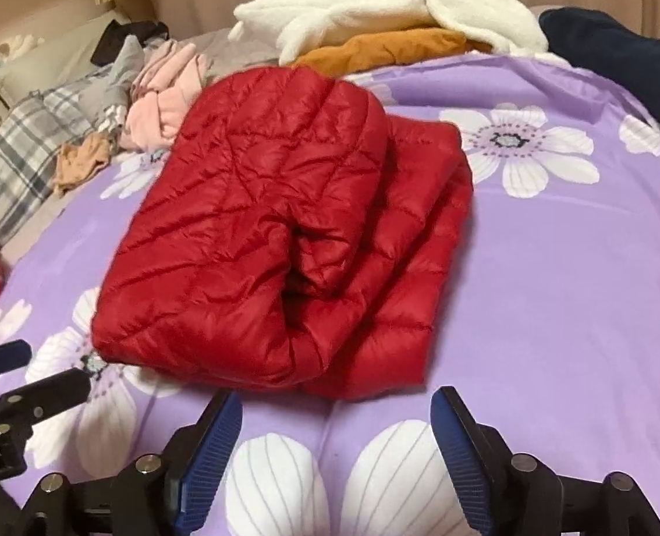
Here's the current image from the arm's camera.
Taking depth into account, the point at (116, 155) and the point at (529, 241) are eight hundred sixty-eight millimetres apart.
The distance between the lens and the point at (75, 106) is eight hundred thirty-five millimetres.
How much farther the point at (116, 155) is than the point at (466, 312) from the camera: four hundred ninety-five millimetres.
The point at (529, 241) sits two hundred seventy-four millimetres from the camera.
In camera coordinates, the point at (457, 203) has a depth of two hundred forty-three millimetres.
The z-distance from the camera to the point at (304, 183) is one hundred ninety-five millimetres.
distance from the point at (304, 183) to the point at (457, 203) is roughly one hundred sixteen millimetres
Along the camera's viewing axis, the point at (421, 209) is two hundred fourteen millimetres out.
